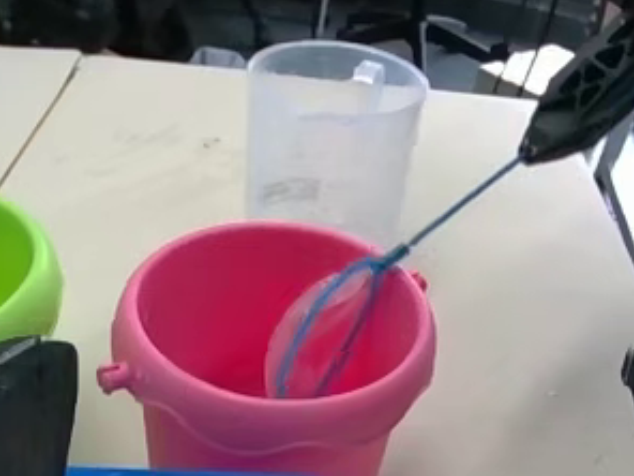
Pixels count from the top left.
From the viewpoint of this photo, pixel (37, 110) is 656 mm away.
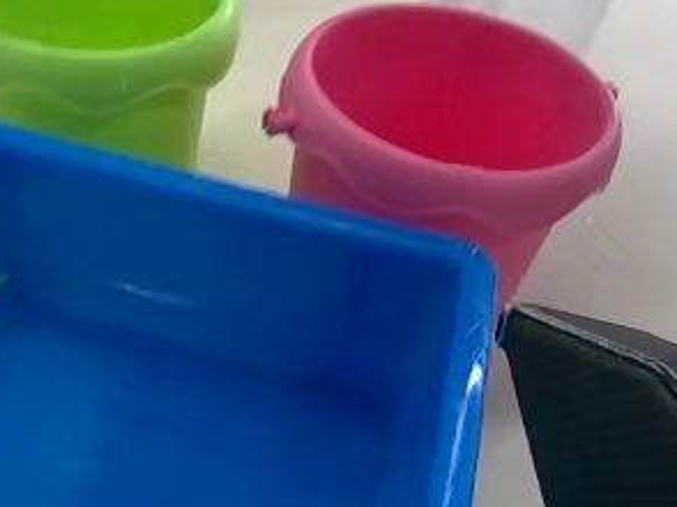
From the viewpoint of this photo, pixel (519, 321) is 100 mm away.
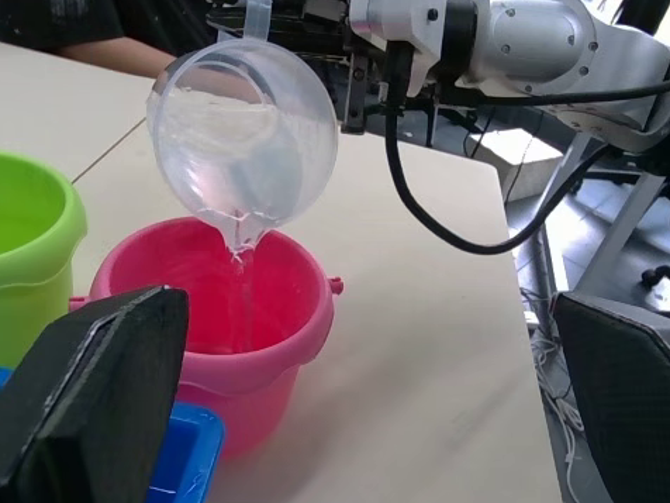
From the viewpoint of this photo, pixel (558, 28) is 300 mm away.
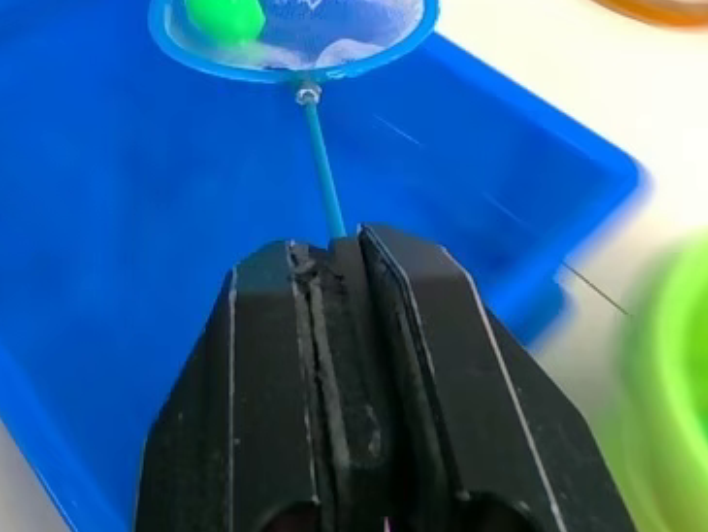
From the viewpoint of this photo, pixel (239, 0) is 194 mm away.
